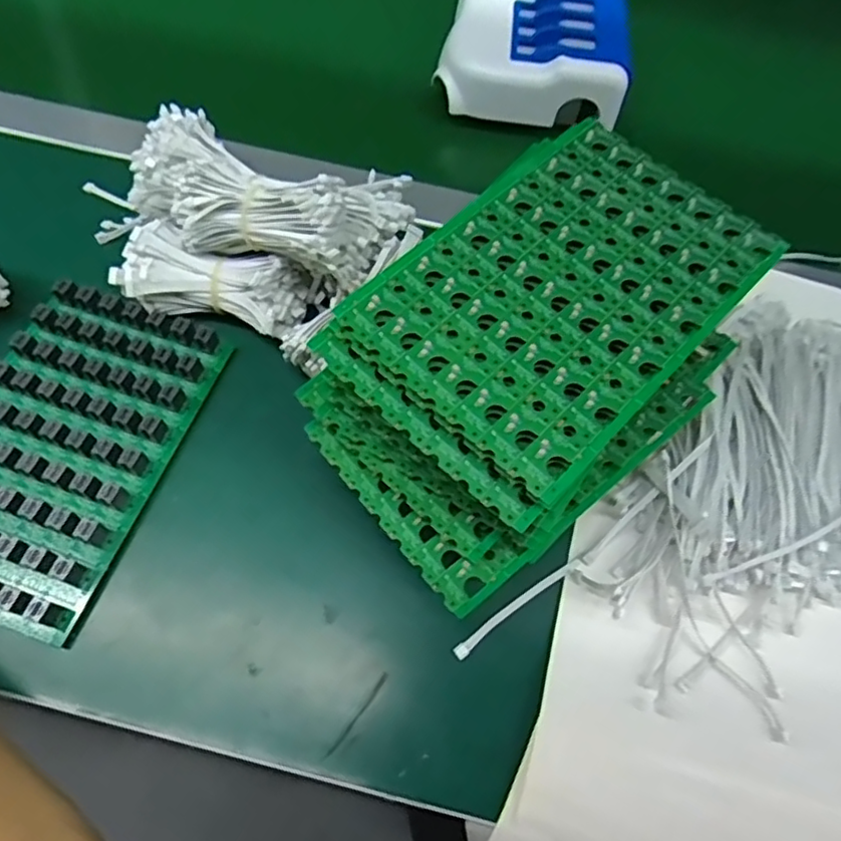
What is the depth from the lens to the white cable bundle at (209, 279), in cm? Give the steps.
Edge pixels: (122, 254), (306, 311)
Real span across the line of sight ≈ 11.8 cm
Span in the image = sqrt((306 - 122)^2 + (311 - 254)^2) = 193 px
Focal length ≈ 630 px
Distance from the camera = focal length * real span / span in the image = 630 * 11.8 / 193 = 38.5 cm
